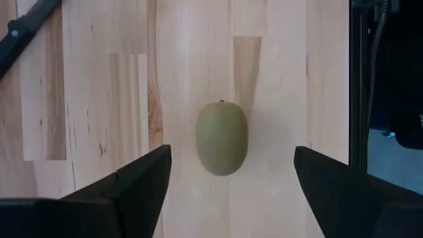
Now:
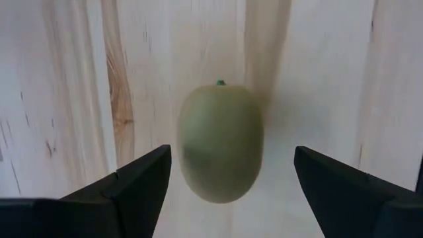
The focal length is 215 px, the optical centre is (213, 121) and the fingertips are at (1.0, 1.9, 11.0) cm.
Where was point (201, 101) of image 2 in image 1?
[212, 111]
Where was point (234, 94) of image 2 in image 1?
[230, 107]
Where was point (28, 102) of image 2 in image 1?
[91, 117]
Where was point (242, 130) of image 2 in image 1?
[236, 127]
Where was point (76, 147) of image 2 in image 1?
[121, 148]
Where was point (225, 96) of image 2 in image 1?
[224, 108]
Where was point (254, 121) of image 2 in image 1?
[242, 122]
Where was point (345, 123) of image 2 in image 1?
[299, 128]
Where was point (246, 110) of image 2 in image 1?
[238, 116]
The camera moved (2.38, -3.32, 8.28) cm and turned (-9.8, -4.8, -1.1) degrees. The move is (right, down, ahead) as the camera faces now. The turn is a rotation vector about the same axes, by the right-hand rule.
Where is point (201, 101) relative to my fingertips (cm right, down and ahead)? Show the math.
Same point in image 1: (212, 111)
Lens distortion: small
Without the rotation = (212, 111) rotated by (9.8, 4.8, 1.1) degrees = (231, 74)
Shift in x = 231 − 201 = 30 px
Pixels from centre = 231 − 213 = 18 px
Depth = (focal length × move right − pixels from centre × move ahead) ÷ shift = (215 × 2.38 − 18 × 8.28) ÷ 30 = (511.7 − 149.04) ÷ 30 = 362.66 ÷ 30 = 12.1 cm
Right of the camera = (x − centre x) × depth ÷ focal length = (201 − 213) × 12.1 ÷ 215 = -0.7 cm
Down from the camera = (y − centre y) × depth ÷ focal length = (101 − 121) × 12.1 ÷ 215 = -1.1 cm
From the fingertips = (right, down, depth) − fingertips = (-0.7, -1.1, 12.1) − (1.0, 1.9, 11.0) = (-1.7, -3.0, 1.1) cm
Between the fingers? no
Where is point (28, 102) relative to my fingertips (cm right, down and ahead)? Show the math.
Same point in image 1: (91, 117)
Lens distortion: small
Without the rotation = (91, 117) rotated by (9.8, 4.8, 1.1) degrees = (112, 79)
Shift in x = 112 − 28 = 84 px
Pixels from centre = 112 − 213 = -101 px
Depth = (focal length × move right − pixels from centre × move ahead) ÷ shift = (215 × 2.38 − (-101) × 8.28) ÷ 84 = (511.7 − (-836.28)) ÷ 84 = 1347.98 ÷ 84 = 16.0 cm
Right of the camera ≈ -13.9 cm
Down from the camera ≈ -1.5 cm
From the fingertips = (right, down, depth) − fingertips = (-13.9, -1.5, 16.0) − (1.0, 1.9, 11.0) = (-14.9, -3.4, 5.0) cm
Between the fingers? no
